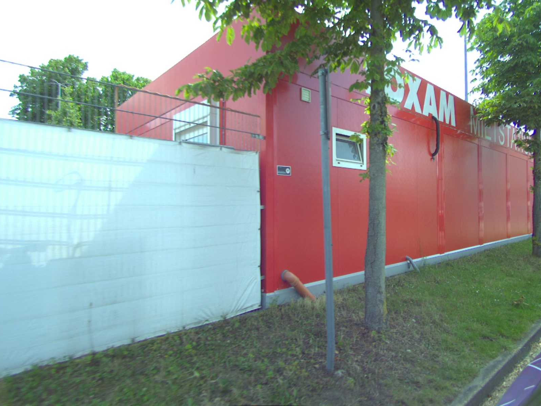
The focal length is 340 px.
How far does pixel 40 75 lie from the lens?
2474mm

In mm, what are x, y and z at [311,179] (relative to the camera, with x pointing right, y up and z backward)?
(547, 300, -4511)

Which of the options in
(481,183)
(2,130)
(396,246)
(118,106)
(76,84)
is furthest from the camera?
(481,183)

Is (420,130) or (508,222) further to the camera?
(508,222)

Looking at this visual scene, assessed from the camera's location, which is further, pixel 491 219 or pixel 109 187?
pixel 491 219

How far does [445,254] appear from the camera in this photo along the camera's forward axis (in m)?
7.08

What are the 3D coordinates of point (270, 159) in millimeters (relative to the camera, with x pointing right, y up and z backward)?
(-3, 501, -4005)

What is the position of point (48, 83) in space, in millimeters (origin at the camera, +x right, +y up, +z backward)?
(-1686, 874, -2531)

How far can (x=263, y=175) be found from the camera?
159 inches

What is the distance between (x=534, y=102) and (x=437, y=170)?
2318 millimetres

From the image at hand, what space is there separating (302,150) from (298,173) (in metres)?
0.31

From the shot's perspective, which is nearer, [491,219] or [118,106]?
[118,106]

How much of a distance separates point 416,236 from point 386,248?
107 centimetres

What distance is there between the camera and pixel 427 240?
6.66 metres

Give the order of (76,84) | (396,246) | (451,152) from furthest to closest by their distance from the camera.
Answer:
(451,152) > (396,246) > (76,84)

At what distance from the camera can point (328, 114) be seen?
9.33 ft

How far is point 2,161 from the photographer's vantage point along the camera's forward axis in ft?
7.81

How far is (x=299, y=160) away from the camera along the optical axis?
4361mm

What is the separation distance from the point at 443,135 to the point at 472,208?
2225 millimetres

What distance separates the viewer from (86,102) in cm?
274

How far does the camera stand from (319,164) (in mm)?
4606

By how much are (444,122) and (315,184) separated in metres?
4.28

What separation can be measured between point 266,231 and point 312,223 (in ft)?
2.61
